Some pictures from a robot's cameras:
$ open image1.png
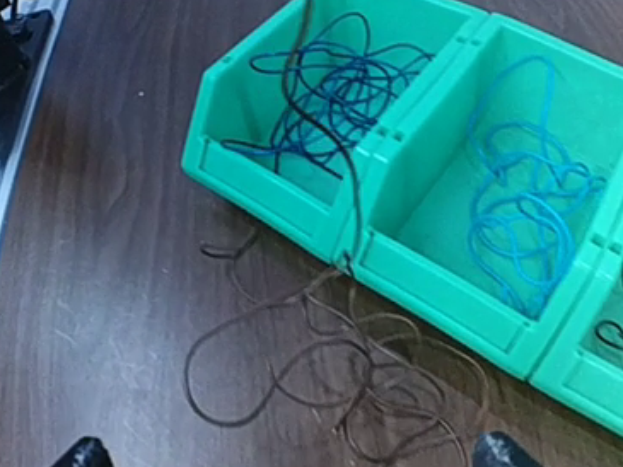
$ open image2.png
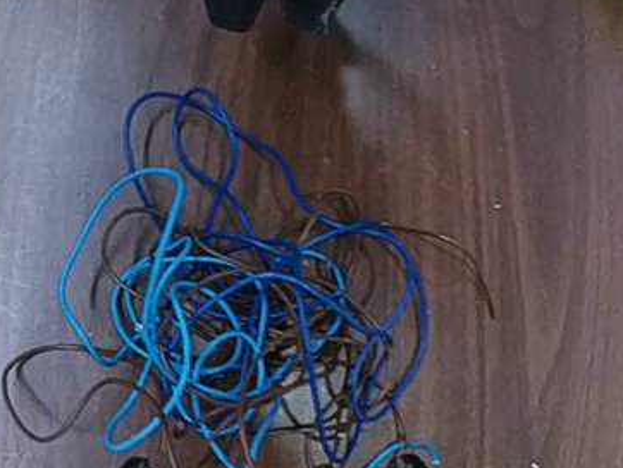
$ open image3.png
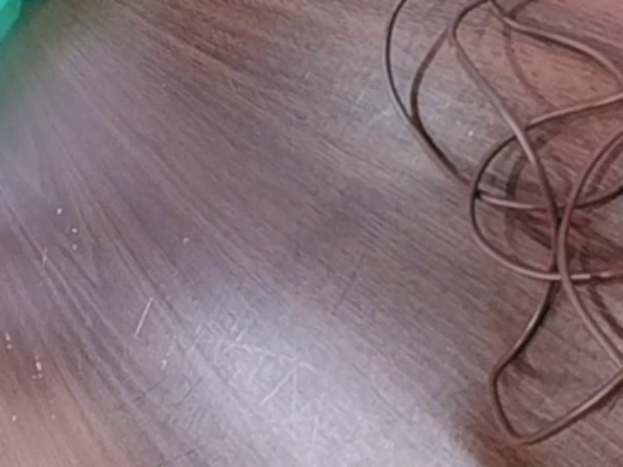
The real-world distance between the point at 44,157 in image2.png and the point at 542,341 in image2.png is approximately 22.3 centimetres.
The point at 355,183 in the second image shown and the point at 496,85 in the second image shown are 8.7 centimetres apart.
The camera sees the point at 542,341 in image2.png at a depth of 24.2 centimetres.
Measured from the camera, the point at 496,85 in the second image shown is 25.8 centimetres away.
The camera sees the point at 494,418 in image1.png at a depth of 28.6 centimetres.
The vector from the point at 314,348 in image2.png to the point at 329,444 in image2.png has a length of 3.9 centimetres.
